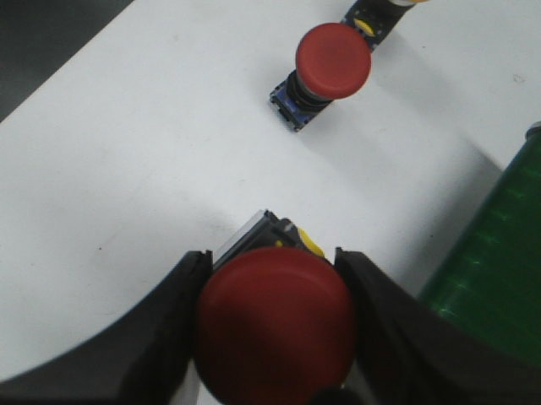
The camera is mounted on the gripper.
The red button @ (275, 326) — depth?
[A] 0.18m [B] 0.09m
B
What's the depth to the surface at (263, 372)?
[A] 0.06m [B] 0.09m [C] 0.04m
B
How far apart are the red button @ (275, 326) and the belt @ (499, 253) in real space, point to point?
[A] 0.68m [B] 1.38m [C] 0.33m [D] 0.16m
D
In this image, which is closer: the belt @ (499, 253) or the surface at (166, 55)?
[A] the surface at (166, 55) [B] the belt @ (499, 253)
B
